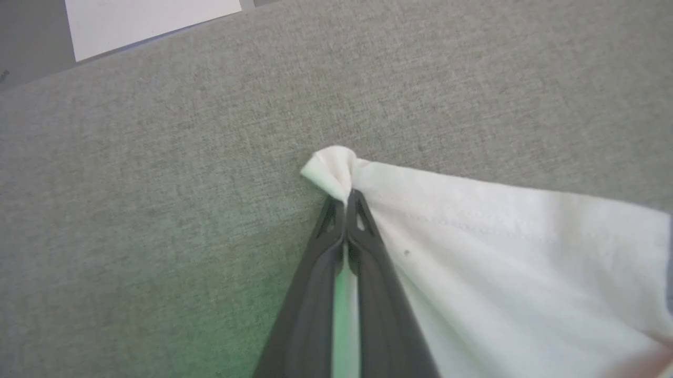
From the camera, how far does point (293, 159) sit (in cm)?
10.0

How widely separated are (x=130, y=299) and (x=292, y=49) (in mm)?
114

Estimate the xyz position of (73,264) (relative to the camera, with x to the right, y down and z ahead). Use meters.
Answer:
(-0.099, 0.032, 0.094)

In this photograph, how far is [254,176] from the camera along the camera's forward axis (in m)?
0.10

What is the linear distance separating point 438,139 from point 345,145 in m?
0.04

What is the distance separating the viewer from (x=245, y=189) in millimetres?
98

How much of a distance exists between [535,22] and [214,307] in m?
0.17

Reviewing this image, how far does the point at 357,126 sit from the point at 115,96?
98 mm

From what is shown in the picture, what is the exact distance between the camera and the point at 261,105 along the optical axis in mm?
102

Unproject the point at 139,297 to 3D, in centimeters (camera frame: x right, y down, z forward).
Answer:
(-7.2, 4.4, 9.3)

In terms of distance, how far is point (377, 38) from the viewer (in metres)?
0.10

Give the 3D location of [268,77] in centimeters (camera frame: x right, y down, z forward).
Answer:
(-2.6, -4.1, 10.3)

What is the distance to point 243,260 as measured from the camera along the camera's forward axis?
95mm

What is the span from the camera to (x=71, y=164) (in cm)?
9.9

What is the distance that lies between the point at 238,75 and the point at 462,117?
0.09 meters

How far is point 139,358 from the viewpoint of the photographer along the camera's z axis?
0.09 meters

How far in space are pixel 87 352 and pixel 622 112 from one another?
229mm

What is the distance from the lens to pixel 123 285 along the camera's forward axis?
0.09 m
